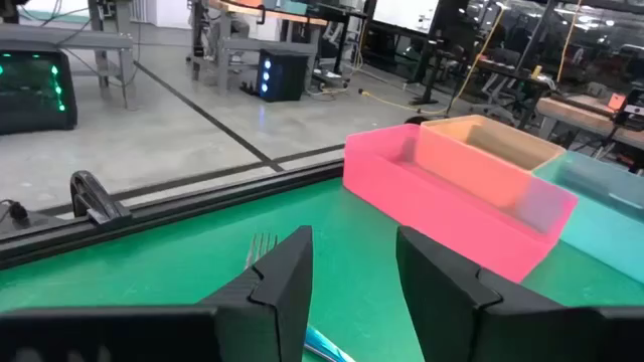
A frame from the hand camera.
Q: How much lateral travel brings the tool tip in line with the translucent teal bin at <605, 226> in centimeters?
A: Right: 33.3 centimeters
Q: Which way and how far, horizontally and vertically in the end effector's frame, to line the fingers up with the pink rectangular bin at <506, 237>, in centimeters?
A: Right: 15.9 centimeters, down: 9.6 centimeters
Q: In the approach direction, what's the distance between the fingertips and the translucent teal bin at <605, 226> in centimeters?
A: Around 26.0 centimeters
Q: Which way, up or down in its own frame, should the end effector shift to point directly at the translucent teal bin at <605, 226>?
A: Down
